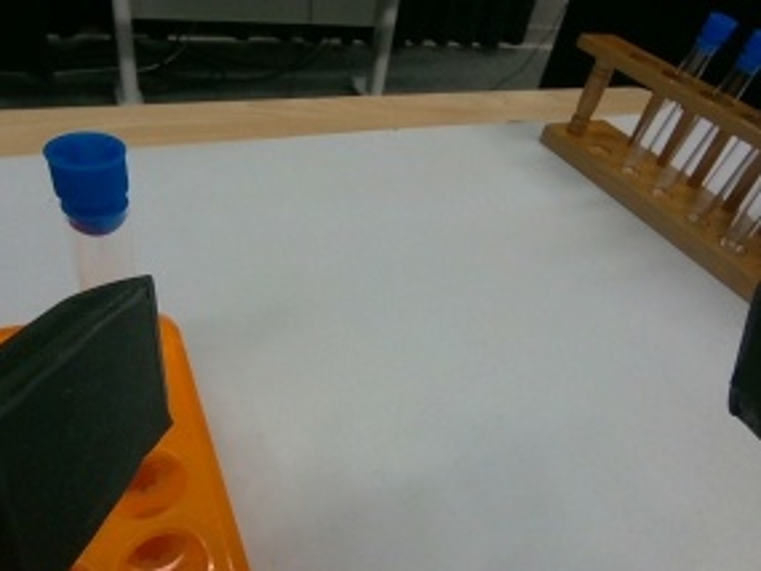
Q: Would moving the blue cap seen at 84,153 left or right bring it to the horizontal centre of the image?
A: right
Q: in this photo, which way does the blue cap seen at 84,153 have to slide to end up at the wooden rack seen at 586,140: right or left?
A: right
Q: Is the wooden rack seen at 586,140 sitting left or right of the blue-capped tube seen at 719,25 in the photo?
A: left
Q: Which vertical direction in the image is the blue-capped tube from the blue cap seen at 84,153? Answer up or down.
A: up
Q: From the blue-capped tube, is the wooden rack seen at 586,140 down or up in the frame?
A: down
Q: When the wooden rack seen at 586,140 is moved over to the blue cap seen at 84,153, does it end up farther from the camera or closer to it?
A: closer
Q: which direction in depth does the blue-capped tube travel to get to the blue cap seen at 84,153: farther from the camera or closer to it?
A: closer
